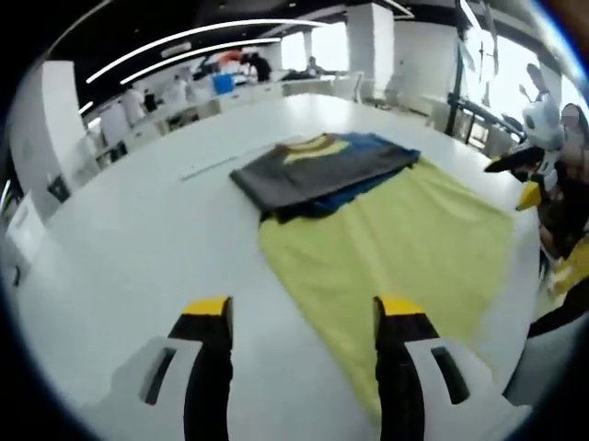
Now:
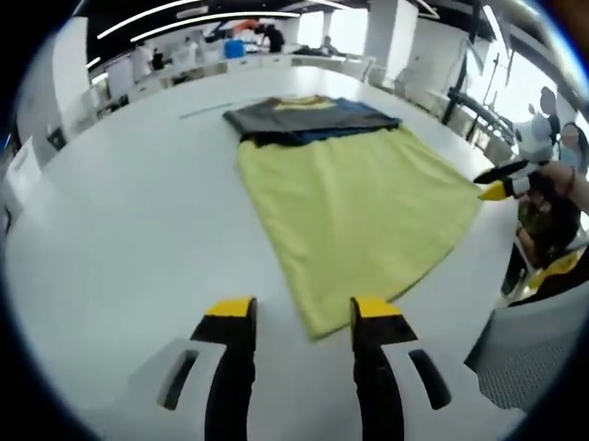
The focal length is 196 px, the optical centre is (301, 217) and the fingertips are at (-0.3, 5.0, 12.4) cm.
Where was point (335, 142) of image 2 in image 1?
[364, 200]
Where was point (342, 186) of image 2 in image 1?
[383, 257]
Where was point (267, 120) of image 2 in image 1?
[283, 183]
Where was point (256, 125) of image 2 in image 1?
[274, 193]
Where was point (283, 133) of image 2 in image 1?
[308, 202]
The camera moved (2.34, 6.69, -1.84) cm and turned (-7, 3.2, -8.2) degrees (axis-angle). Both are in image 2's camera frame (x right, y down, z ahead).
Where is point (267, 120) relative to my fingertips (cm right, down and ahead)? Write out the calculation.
In image 1: (283, 183)
Lens distortion: too large to triangulate
Estimated depth ≈ 28.8 cm
Right of the camera ≈ -5.6 cm
Down from the camera ≈ -15.7 cm
From the fingertips = (right, down, depth) - fingertips = (-5.6, -15.7, 28.8) - (-0.3, 5.0, 12.4) = (-5.3, -20.7, 16.4) cm
Would the fingertips close on that exact spot? no
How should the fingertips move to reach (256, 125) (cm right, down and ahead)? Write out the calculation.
In image 1: (274, 193)
Lens distortion: too large to triangulate
Estimated depth ≈ 26.6 cm
Right of the camera ≈ -6.9 cm
Down from the camera ≈ -13.8 cm
From the fingertips = (right, down, depth) - fingertips = (-6.9, -13.8, 26.6) - (-0.3, 5.0, 12.4) = (-6.6, -18.8, 14.2) cm
Would the fingertips close on that exact spot? no
